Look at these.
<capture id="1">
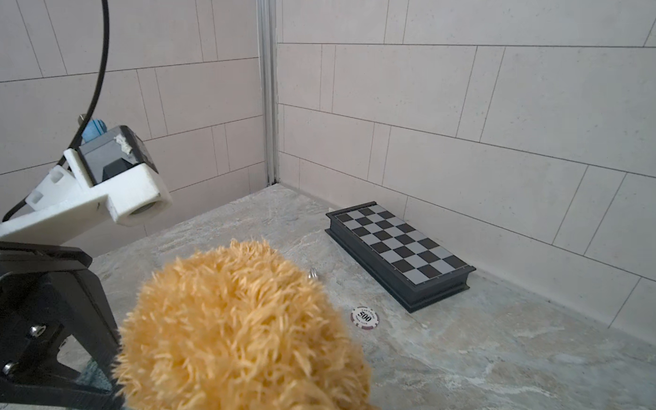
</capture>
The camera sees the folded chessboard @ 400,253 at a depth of 558 mm.
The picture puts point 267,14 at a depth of 751 mm.
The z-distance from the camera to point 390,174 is 690 mm.
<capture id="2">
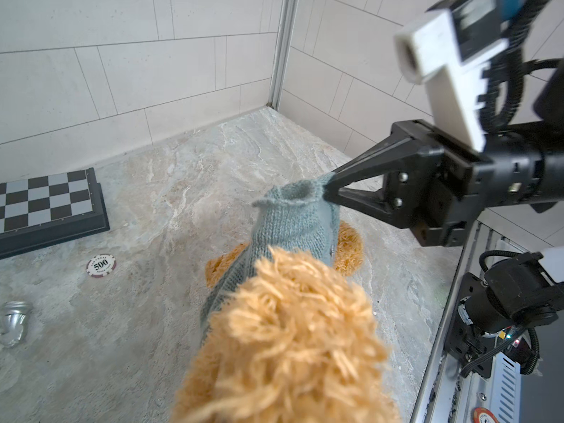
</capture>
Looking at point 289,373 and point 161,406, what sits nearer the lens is point 289,373.
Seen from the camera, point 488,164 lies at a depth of 155 mm.
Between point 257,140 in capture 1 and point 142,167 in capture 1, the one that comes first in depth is point 142,167 in capture 1.
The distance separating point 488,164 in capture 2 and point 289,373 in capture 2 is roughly 173 mm.
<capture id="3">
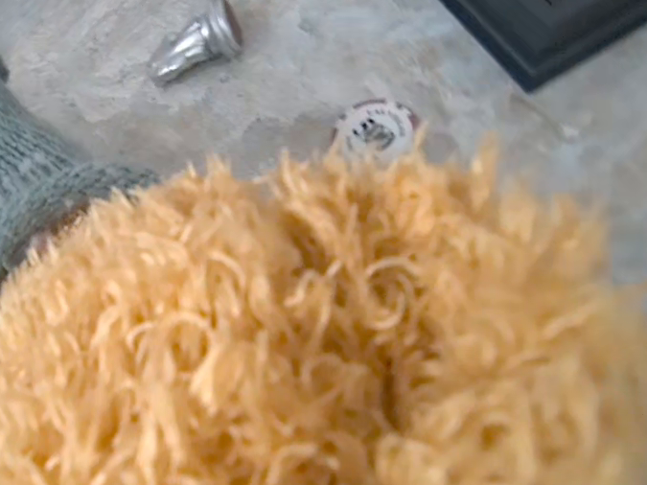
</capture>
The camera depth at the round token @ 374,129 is 335 mm.
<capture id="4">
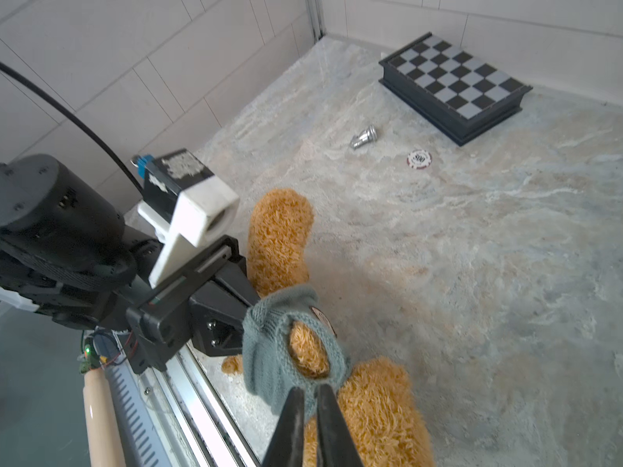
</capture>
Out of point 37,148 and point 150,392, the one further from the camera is point 37,148.
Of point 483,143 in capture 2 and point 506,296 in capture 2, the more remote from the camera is point 506,296 in capture 2.
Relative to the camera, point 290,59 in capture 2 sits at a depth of 812 mm.
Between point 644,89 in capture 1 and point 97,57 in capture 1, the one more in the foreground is point 644,89 in capture 1.
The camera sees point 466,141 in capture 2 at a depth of 170 mm.
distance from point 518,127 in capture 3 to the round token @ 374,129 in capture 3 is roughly 63 mm
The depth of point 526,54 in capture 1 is 502 mm.
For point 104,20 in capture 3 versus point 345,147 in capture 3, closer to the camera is point 345,147 in capture 3.
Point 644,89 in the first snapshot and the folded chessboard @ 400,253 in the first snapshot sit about 337 mm from each other.
